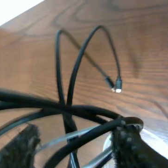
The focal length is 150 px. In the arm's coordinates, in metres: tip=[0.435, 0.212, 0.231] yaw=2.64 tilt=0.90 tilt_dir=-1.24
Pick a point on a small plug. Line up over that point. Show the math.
Small plug: pixel (118, 86)
Spot straight below the gripper: (163, 116)
Offset right in the picture ≈ -0.084 m
Offset up in the picture ≈ 0.057 m
Picture right, in the arm's axes = (cos(yaw), sin(yaw)) = (cos(2.64), sin(2.64)) = (-0.877, 0.481)
Picture up, in the arm's axes = (-sin(yaw), cos(yaw)) = (-0.481, -0.877)
Move = offset right × picture right + offset up × picture up = -0.084 × (-0.877, 0.481) + 0.057 × (-0.481, -0.877) = (0.046, -0.090) m
New position = tip + move = (0.435, 0.212) + (0.046, -0.090) = (0.481, 0.122) m
Length of the move = √(0.046² + (-0.090)²) = 0.101 m
Lined up before the move (within 0.02 m)? 0.101 ≥ 0.02, so no
